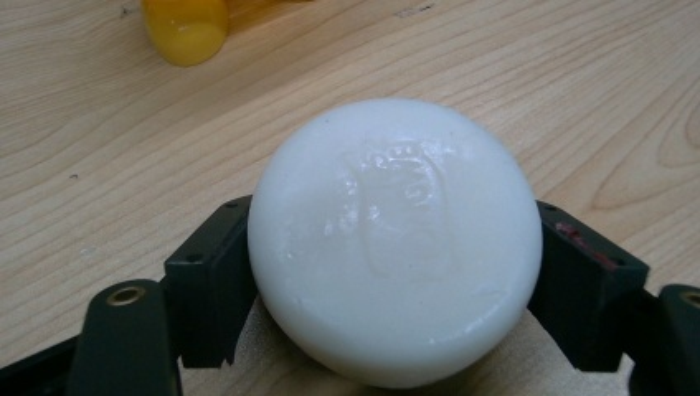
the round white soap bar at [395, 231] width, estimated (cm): 6
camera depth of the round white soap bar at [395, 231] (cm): 7
